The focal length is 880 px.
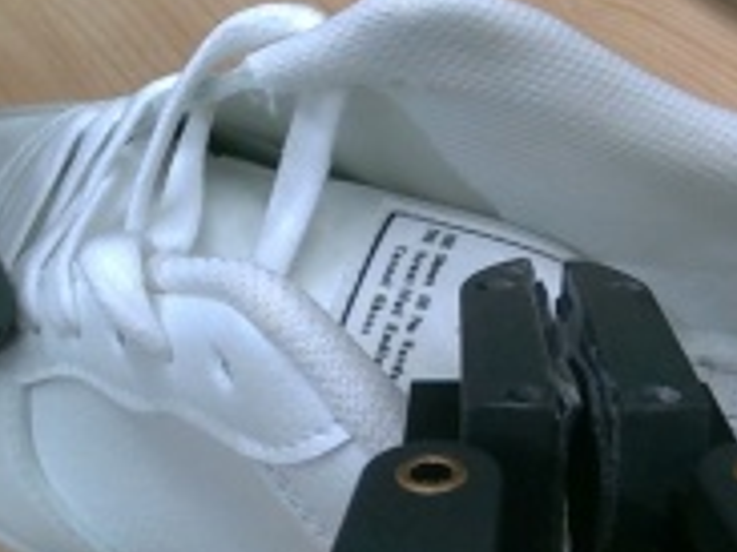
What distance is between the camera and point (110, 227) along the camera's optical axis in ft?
0.492

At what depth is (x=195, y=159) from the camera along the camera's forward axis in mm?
152

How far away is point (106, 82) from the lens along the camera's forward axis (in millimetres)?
307

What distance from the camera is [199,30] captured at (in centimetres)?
30.6

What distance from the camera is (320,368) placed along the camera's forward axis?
11.3cm

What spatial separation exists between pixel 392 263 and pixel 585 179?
3.6 cm

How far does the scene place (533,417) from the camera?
7.6 cm

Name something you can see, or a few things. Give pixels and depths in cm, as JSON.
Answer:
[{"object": "tongue", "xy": [432, 280], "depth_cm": 14.1}]

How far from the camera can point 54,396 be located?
0.526 feet

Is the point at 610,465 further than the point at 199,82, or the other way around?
the point at 199,82

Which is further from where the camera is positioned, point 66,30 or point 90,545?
point 66,30

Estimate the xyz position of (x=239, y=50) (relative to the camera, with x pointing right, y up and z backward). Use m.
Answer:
(-0.019, 0.035, -0.140)

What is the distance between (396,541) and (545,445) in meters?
0.020

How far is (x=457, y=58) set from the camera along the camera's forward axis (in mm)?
117

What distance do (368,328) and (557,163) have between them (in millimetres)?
39

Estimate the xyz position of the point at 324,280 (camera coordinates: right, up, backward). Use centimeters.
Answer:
(-0.7, -0.1, -14.6)

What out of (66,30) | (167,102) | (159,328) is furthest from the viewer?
(66,30)

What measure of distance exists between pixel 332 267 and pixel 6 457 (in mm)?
72
